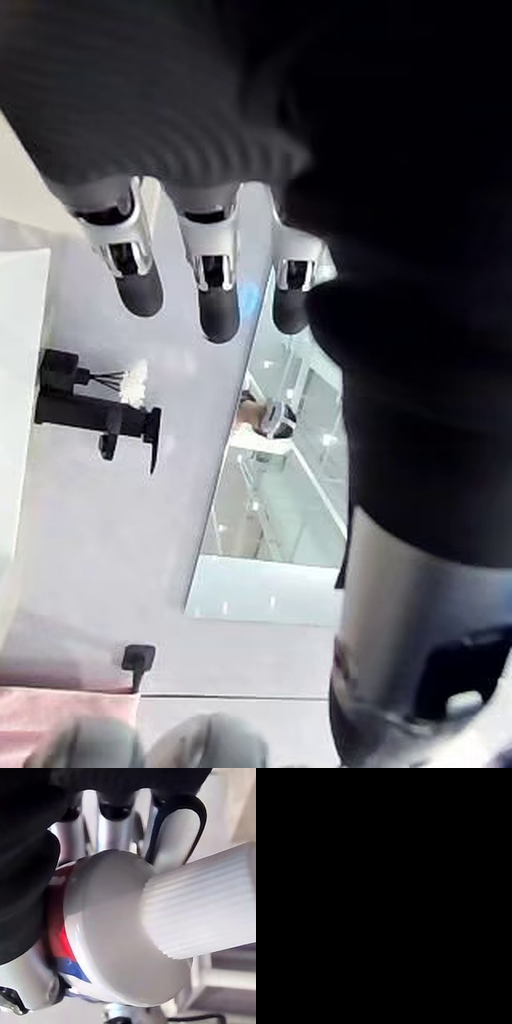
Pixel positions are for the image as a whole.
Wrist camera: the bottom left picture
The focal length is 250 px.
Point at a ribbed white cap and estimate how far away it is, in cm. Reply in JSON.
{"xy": [214, 911], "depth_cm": 6.9}
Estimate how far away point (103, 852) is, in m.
0.09
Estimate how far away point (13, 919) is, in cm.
6.9
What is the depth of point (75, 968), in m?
0.08
